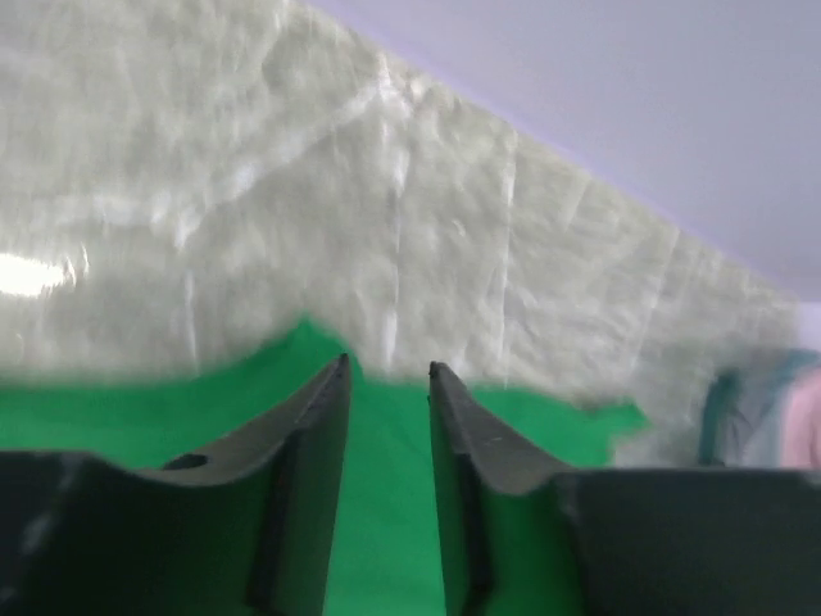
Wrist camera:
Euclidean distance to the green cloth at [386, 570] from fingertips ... 10 in
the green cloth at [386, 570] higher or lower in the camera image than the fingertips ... lower
